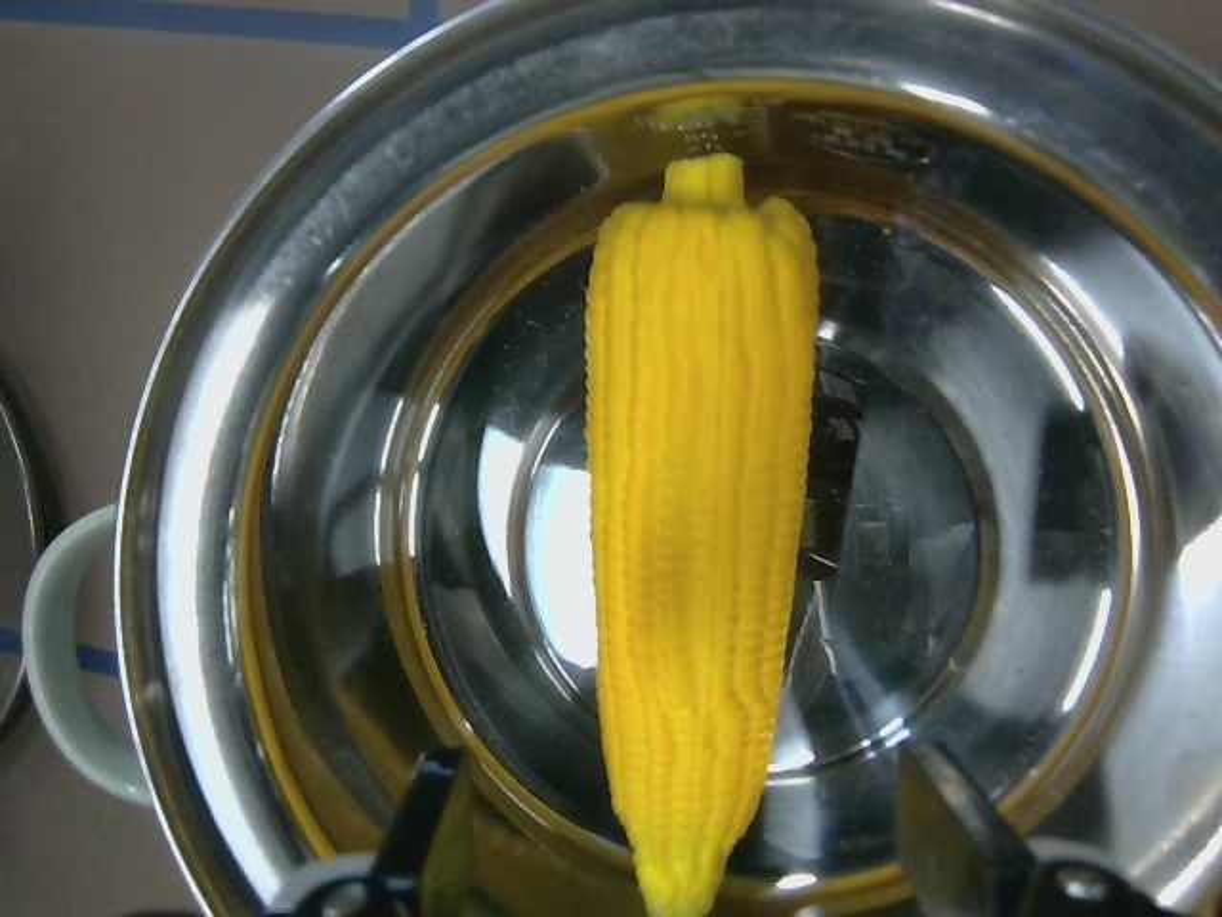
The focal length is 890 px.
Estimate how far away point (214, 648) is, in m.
0.190
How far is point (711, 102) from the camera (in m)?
0.172
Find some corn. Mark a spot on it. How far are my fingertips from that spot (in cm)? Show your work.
Where the fingertips would meet: pixel (681, 781), depth ≈ 16.0 cm
Corn: pixel (701, 306), depth ≈ 17.8 cm
Ahead = object depth − fingertip depth = 17.8 − 16.0 = 1.8 cm
Right of the fingertips ≈ 0.5 cm
Down from the fingertips ≈ -8.9 cm
Straight-line distance = √(ahead² + right² + down²) = √(1.8² + 0.5² + (-8.9)²) = 9.1 cm
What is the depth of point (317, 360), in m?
0.195
